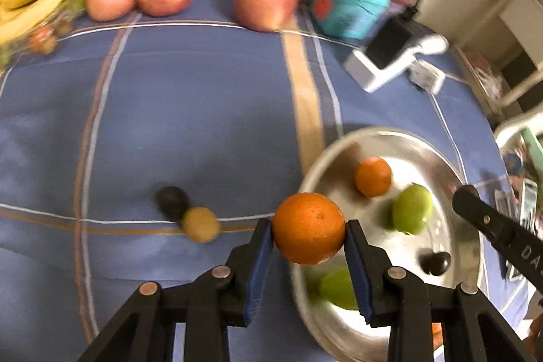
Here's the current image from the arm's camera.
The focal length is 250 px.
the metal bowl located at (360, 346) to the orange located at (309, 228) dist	142 mm
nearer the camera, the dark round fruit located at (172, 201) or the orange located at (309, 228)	The orange
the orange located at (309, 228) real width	34 mm
